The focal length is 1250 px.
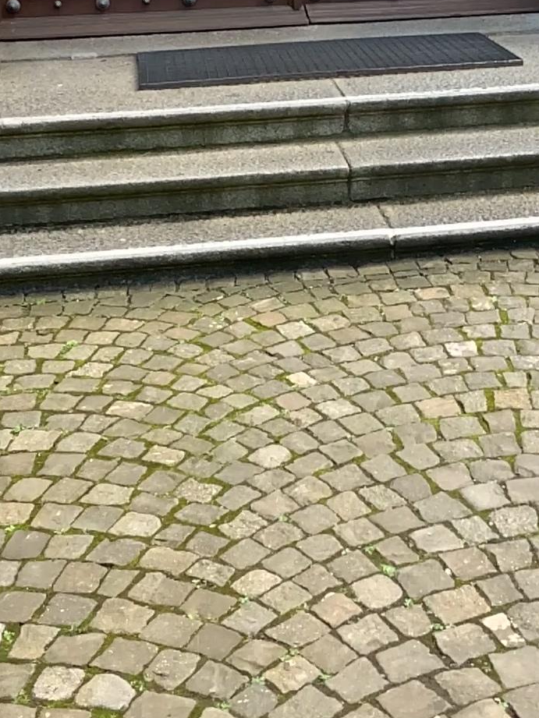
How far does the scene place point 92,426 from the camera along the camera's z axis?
3.07 metres

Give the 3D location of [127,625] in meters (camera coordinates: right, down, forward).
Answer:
(-0.26, 0.48, 2.36)

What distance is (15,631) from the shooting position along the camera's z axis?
237cm

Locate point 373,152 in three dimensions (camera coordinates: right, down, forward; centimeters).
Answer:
(36, -72, 432)

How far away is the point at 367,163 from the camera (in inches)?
169

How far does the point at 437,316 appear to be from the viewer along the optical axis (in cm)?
357

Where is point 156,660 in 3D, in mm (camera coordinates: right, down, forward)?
(-195, 525, 2268)

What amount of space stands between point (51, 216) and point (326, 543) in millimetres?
1973

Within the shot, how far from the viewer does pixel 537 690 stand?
213cm

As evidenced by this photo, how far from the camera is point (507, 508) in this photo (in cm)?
263

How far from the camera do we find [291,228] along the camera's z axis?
13.3ft

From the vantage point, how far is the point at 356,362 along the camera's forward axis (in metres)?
3.32

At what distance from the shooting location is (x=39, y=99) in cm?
454
